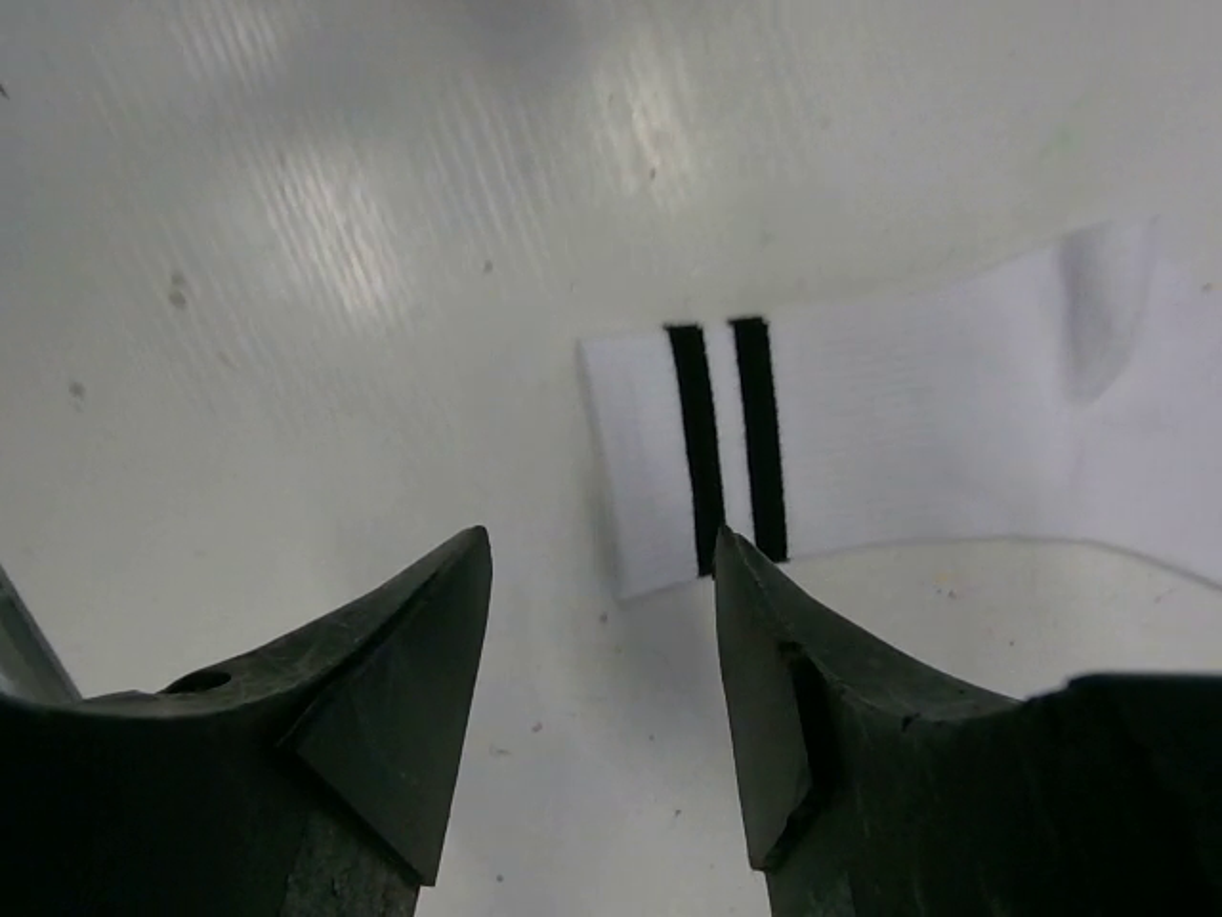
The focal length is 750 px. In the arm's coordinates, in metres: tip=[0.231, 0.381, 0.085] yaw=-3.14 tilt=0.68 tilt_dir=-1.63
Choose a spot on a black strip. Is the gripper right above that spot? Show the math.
Black strip: pixel (690, 354)
Spot straight below the gripper: (598, 470)
Offset right in the picture ≈ 0.026 m
Offset up in the picture ≈ 0.034 m
Picture right, in the arm's axes = (cos(yaw), sin(yaw)) = (cos(-3.14), sin(-3.14)) = (-1.000, -0.002)
Picture up, in the arm's axes = (-sin(yaw), cos(yaw)) = (0.002, -1.000)
Move = offset right * picture right + offset up * picture up = 0.026 * (-1.000, -0.002) + 0.034 * (0.002, -1.000) = (-0.026, -0.034) m
New position = tip + move = (0.231, 0.381) + (-0.026, -0.034) = (0.205, 0.347) m
Distance to move = sqrt((-0.026)^2 + (-0.034)^2) = 0.043 m
Lined up (within 0.02 m)? 0.043 >= 0.02, so no
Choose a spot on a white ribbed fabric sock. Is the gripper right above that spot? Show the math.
White ribbed fabric sock: pixel (1037, 400)
Spot straight below the gripper: (598, 470)
Offset right in the picture ≈ 0.131 m
Offset up in the picture ≈ 0.020 m
Picture right, in the arm's axes = (cos(yaw), sin(yaw)) = (cos(-3.14), sin(-3.14)) = (-1.000, -0.002)
Picture up, in the arm's axes = (-sin(yaw), cos(yaw)) = (0.002, -1.000)
Move = offset right * picture right + offset up * picture up = 0.131 * (-1.000, -0.002) + 0.020 * (0.002, -1.000) = (-0.131, -0.020) m
New position = tip + move = (0.231, 0.381) + (-0.131, -0.020) = (0.100, 0.361) m
Distance to move = sqrt((-0.131)^2 + (-0.020)^2) = 0.133 m
Lined up (within 0.02 m)? 0.133 >= 0.02, so no
